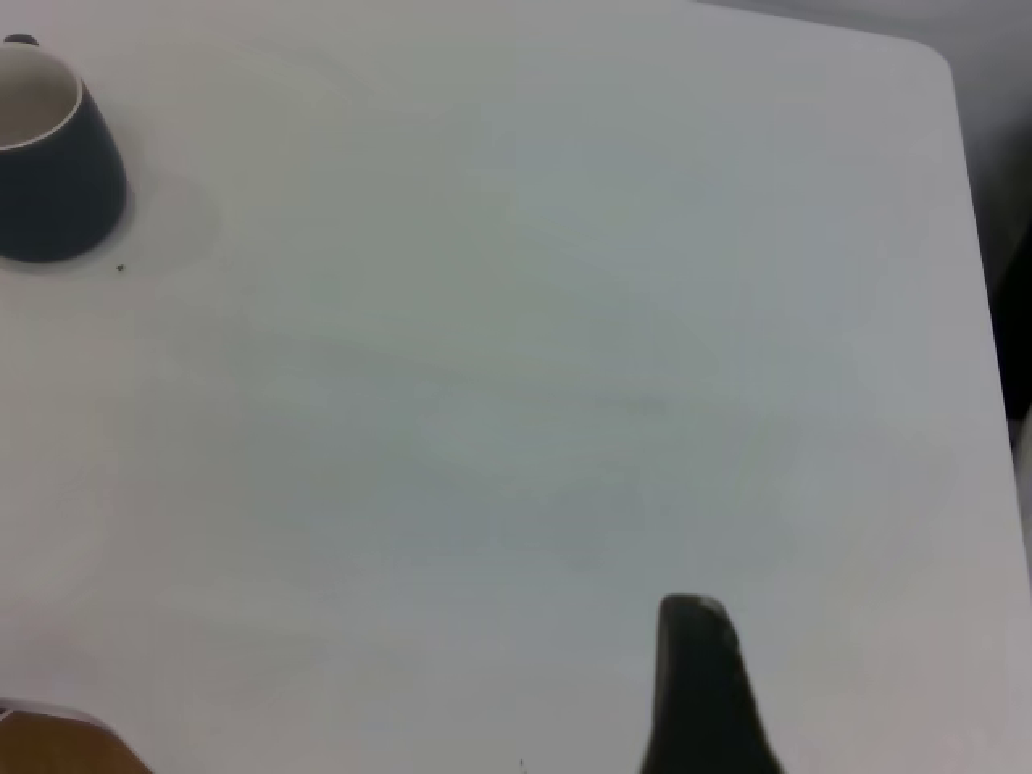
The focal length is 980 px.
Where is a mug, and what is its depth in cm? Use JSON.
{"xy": [62, 173], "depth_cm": 49.8}
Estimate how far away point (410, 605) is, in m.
0.47
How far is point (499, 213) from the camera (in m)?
0.59
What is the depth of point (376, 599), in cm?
47.3
